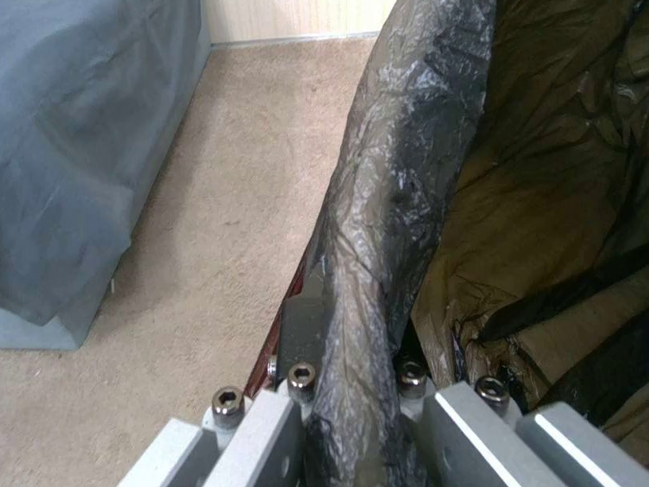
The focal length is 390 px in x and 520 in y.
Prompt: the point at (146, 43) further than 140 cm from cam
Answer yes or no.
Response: No.

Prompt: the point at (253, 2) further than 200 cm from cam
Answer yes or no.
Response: No.

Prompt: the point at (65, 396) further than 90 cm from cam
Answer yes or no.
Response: No.

